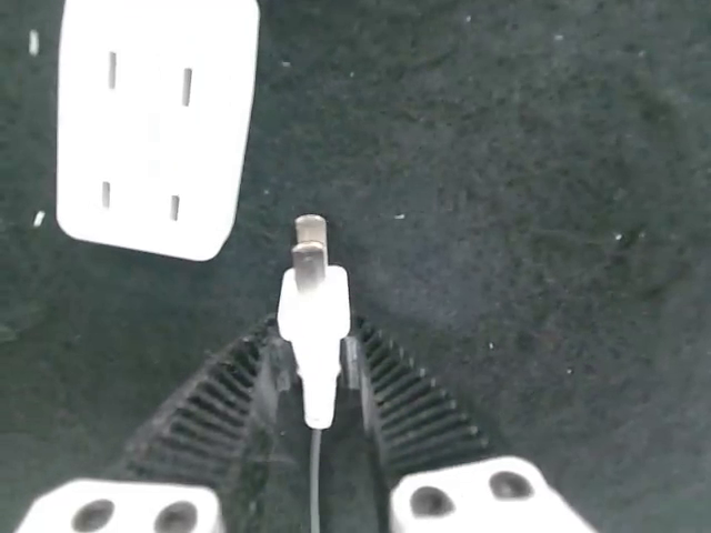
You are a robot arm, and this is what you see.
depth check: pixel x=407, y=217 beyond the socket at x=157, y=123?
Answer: yes
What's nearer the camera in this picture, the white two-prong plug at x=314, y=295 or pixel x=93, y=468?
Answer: the white two-prong plug at x=314, y=295
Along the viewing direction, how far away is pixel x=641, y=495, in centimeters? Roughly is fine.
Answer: 15 centimeters
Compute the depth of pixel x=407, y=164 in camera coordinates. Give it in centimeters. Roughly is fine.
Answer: 11 centimeters
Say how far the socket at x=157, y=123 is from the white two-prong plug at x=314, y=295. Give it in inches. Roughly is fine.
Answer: 2 inches
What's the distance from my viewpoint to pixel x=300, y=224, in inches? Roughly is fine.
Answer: 4 inches
